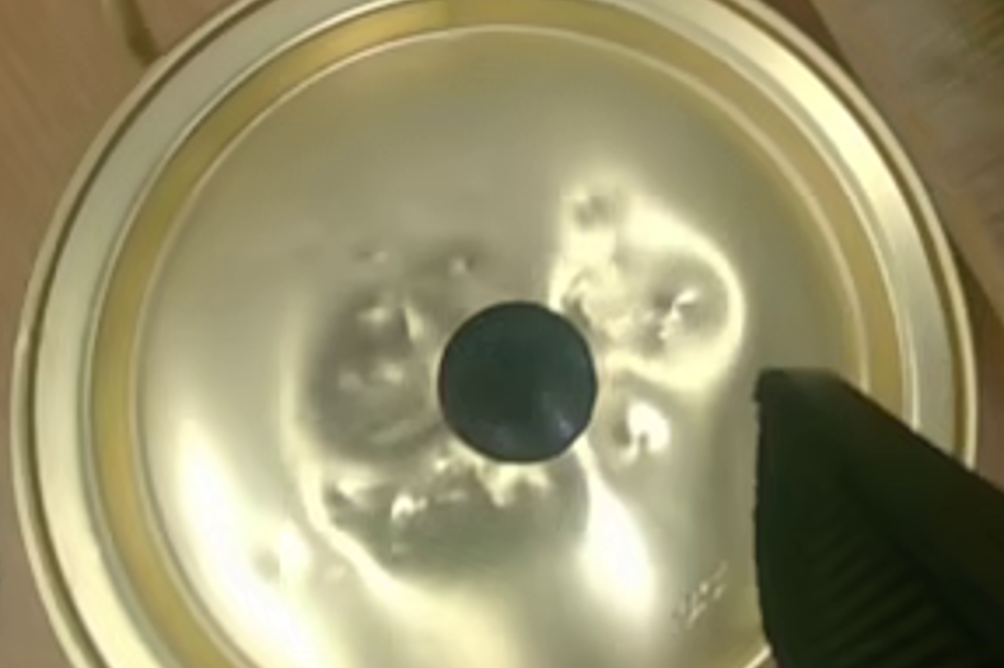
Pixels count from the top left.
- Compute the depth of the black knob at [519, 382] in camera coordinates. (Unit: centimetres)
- The black knob at [519, 382] has a depth from the camera of 22 centimetres.
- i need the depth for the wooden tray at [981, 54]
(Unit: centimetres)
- The wooden tray at [981, 54] appears at a camera distance of 33 centimetres.
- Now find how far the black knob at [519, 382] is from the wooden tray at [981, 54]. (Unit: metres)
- In the real scene, the wooden tray at [981, 54] and the black knob at [519, 382] are separated by 0.17 metres, point to point.
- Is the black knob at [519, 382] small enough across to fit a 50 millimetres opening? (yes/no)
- yes
